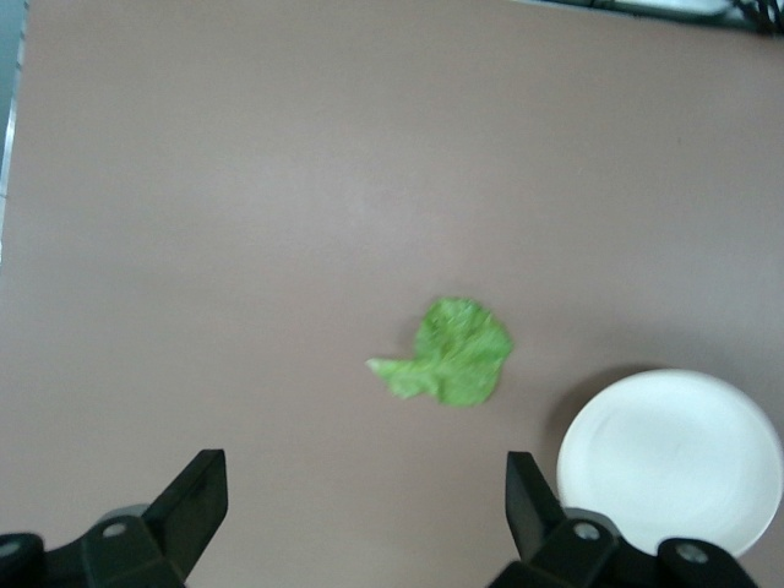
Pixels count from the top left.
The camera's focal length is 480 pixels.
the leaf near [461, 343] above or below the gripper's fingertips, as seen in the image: above
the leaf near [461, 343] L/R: right
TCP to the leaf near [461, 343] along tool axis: 39.9 cm
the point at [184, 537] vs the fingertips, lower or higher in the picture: lower
